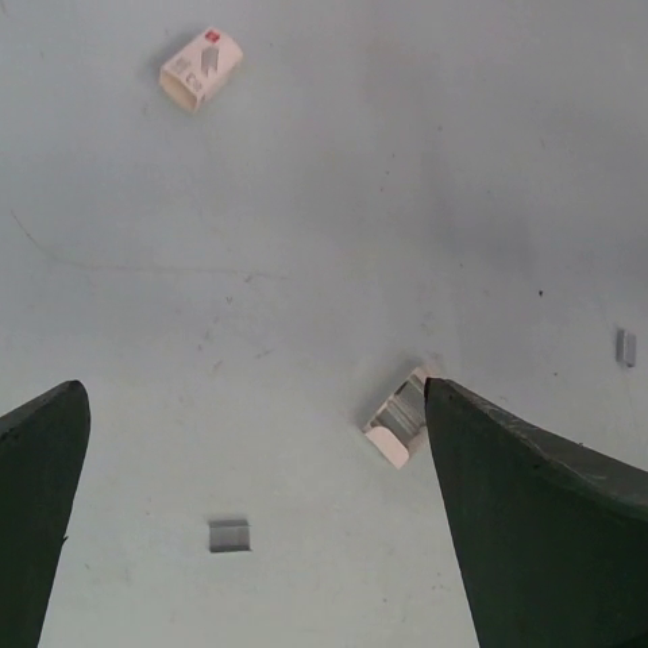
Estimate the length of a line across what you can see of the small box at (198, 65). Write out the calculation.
Real size ~ 3.4 cm
Edge pixels: (182, 48), (220, 87)
Apparent size = sqrt((220 - 182)**2 + (87 - 48)**2) = 54 px
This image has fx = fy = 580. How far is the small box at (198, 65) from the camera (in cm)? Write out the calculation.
Distance from the camera = focal length * real size / apparent size = 580 * 3.4 / 54 = 36.5 cm
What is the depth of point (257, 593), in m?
0.304
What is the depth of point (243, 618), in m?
0.297
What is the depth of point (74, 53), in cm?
36.2
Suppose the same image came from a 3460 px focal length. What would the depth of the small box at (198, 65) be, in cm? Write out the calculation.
Distance from the camera = focal length * real size / apparent size = 3460 * 3.4 / 54 = 217.9 cm
